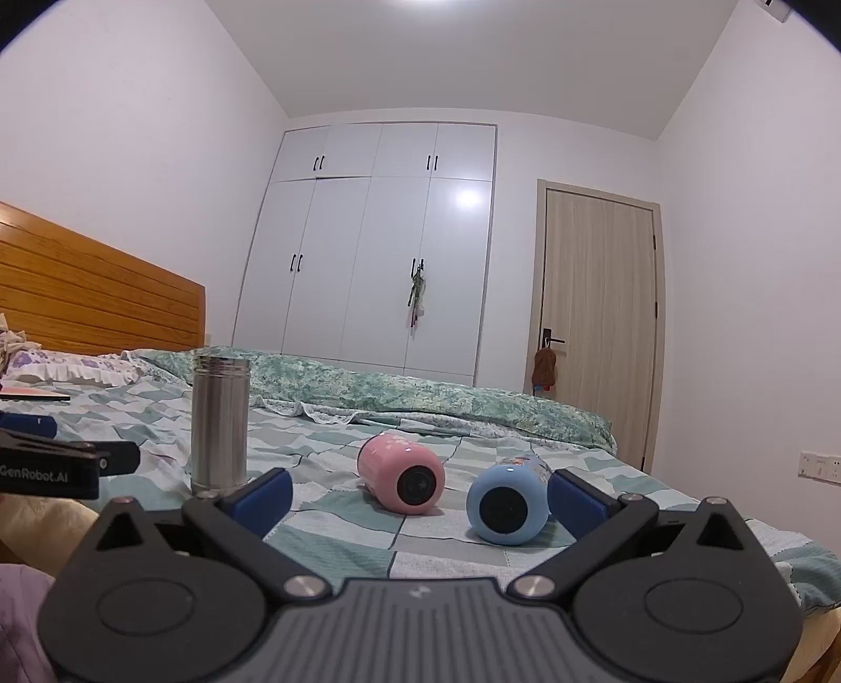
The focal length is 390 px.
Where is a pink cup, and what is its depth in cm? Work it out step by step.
Location: (398, 471)
Opposite edges: (385, 508), (413, 442)
Size in pixels = sqrt((413 - 385)^2 + (508 - 442)^2) = 72 px
Actual size ≈ 8.0 cm
Distance = focal length * actual size / size in pixels = 390 * 8.0 / 72 = 43.3 cm
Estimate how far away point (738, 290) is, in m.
1.447
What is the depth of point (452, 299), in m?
2.439
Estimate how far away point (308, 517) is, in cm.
34.3
